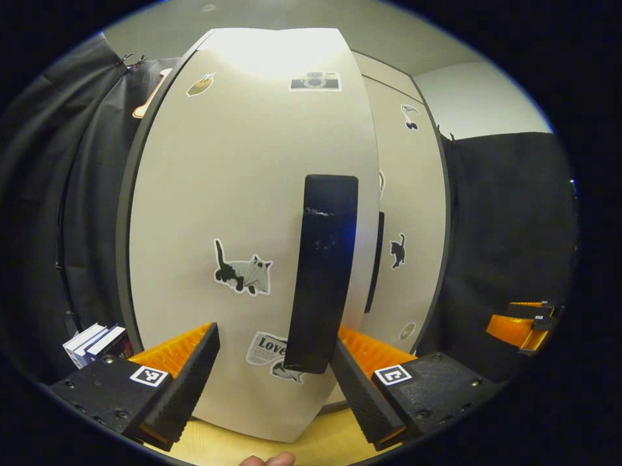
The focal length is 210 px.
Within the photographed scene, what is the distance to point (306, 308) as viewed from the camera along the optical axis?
4.84 inches

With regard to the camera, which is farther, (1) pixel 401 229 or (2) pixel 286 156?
(1) pixel 401 229

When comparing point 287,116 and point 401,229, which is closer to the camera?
point 287,116

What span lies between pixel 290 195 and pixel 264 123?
0.249 ft

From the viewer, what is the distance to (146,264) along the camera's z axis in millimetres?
157

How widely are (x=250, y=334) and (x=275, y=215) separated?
0.366 feet

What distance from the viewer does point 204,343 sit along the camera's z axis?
102 millimetres

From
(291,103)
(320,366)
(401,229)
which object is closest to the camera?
(320,366)

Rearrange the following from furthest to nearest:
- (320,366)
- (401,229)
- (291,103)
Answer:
(401,229)
(291,103)
(320,366)

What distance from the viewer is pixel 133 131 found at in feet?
1.26

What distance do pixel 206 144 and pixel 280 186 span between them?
0.09m

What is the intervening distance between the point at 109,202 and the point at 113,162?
144 mm

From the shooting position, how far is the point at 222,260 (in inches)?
5.86

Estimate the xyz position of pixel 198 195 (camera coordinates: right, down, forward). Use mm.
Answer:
(-93, -37, 152)

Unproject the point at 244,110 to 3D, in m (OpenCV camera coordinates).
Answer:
(-0.053, -0.126, 0.149)

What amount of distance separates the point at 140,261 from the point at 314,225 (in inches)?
7.23

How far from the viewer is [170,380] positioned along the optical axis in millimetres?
51

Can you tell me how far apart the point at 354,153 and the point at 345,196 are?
48mm

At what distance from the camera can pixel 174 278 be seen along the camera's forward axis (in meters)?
0.15

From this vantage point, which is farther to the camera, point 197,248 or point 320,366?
point 197,248

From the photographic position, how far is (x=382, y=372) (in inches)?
2.80

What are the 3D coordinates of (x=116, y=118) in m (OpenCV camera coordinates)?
(-0.605, -0.456, 0.343)

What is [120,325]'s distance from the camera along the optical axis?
30.1 centimetres
